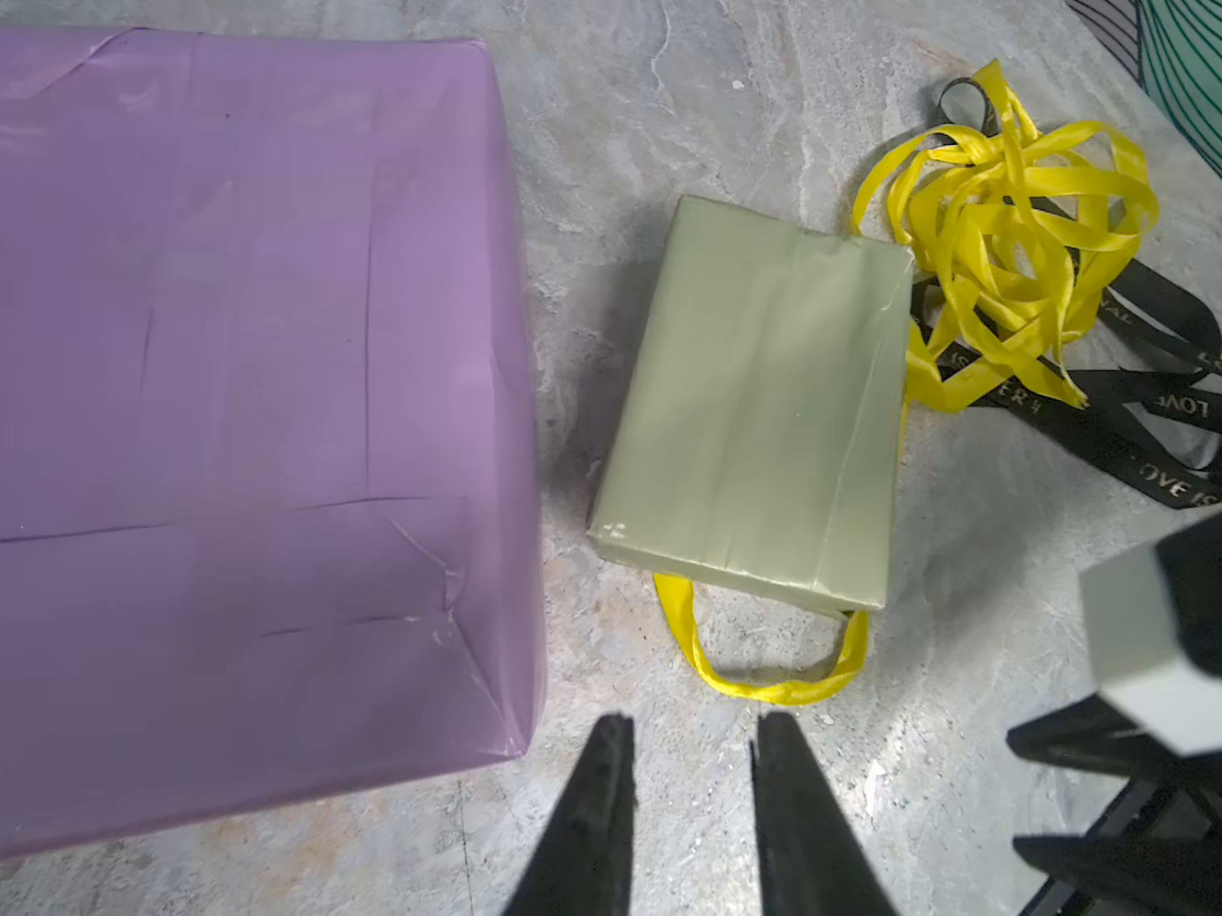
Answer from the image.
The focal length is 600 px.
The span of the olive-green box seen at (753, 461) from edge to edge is 13.0cm.
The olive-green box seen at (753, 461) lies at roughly 27.4cm from the camera.
